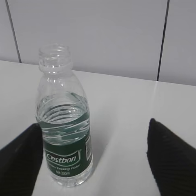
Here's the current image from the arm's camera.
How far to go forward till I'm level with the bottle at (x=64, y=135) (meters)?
0.073 m.

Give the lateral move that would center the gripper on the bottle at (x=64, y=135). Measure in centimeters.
3.1 cm to the left.

